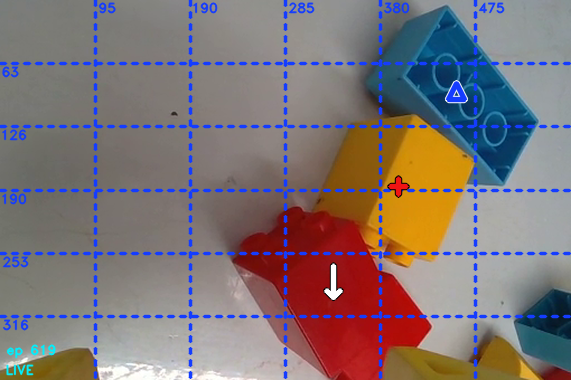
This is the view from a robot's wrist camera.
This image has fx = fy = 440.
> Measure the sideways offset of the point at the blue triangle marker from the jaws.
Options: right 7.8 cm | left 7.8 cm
right 7.8 cm
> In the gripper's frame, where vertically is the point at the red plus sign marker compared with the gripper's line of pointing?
up 1.9 cm
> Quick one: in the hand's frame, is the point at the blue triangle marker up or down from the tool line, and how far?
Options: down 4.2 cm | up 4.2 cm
up 4.2 cm
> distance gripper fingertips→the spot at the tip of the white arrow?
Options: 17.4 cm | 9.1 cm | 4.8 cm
4.8 cm
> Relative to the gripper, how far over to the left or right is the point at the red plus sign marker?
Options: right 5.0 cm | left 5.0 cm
right 5.0 cm
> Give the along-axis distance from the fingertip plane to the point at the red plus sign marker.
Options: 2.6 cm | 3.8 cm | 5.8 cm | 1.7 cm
5.8 cm
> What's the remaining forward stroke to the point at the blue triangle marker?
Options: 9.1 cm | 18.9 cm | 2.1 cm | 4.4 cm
9.1 cm
